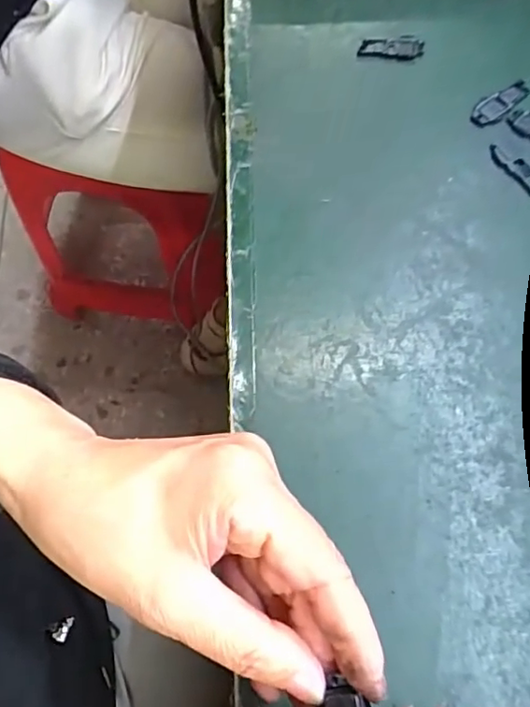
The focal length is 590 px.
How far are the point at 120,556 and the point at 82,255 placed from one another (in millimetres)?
1065

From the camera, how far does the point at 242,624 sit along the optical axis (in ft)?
0.613

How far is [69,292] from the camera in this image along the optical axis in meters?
1.005

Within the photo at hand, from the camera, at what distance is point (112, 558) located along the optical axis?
0.186 metres

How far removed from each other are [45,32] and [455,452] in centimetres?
53.3

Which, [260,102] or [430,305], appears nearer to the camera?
[430,305]

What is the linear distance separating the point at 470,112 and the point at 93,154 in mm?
418

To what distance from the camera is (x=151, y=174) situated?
668 millimetres

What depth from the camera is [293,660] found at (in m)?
0.189

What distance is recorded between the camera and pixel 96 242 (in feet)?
3.782

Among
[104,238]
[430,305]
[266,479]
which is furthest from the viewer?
[104,238]

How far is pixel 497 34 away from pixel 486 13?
0.019m

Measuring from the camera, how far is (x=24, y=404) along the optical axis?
230 mm

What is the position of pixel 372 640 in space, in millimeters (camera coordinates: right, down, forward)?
(34, 91, 186)

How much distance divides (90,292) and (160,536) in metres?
0.877

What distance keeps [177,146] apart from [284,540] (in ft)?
1.769

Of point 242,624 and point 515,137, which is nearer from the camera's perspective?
point 242,624

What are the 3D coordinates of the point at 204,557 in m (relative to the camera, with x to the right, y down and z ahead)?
(-0.020, 0.066, 0.188)

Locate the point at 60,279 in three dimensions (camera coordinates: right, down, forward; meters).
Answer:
(-0.349, -0.126, 0.991)

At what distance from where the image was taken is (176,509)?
0.186 m

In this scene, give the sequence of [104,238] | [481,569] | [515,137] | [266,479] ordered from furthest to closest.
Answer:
1. [104,238]
2. [515,137]
3. [481,569]
4. [266,479]

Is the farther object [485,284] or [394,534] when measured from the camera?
[485,284]

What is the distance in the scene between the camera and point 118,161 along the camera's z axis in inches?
25.60
